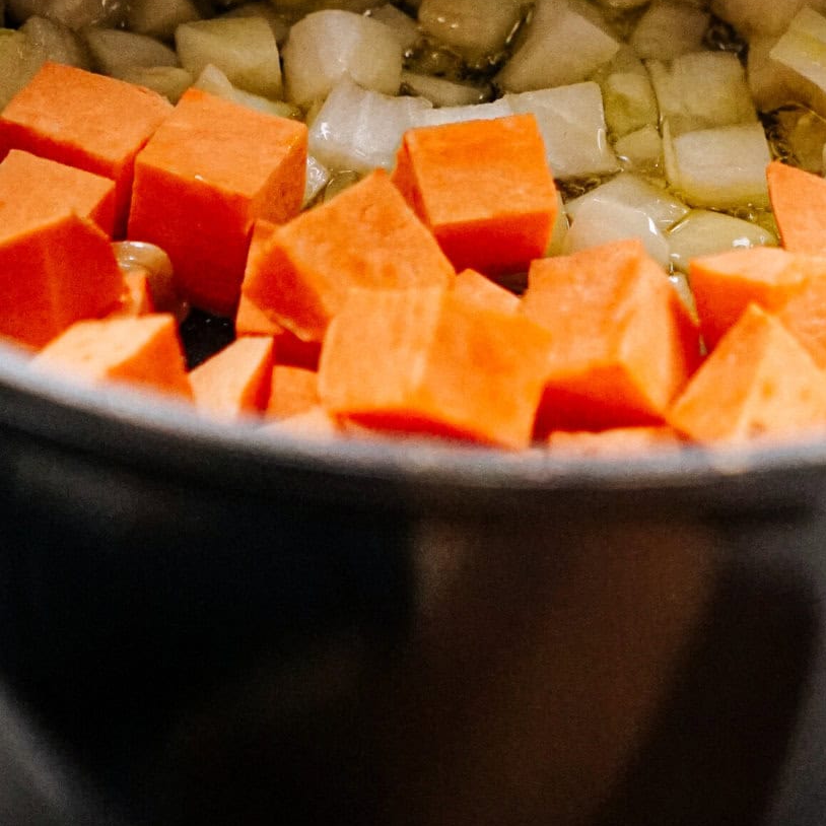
Input: distance camera the orange sweet potato cube seen at x=436, y=364
In millimetres, please. Format: JSON
Output: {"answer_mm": 253}
